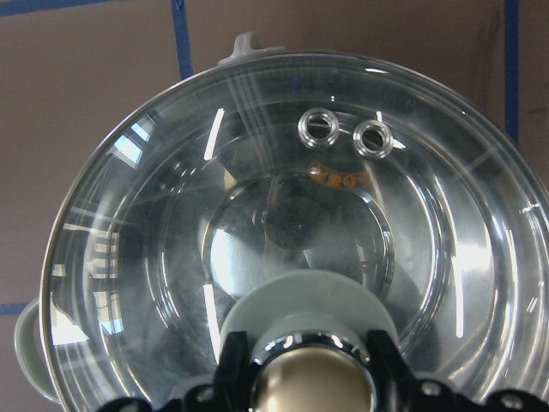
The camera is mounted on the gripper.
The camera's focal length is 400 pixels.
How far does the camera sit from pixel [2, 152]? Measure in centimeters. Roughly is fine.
approximately 32 centimeters
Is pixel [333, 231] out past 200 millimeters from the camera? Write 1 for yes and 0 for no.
1
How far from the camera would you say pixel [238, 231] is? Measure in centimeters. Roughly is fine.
approximately 25 centimeters
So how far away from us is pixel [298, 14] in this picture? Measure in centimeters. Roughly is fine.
approximately 29 centimeters
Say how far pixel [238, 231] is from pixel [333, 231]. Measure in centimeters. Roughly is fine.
approximately 6 centimeters
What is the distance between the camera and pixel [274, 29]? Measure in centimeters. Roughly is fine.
approximately 29 centimeters
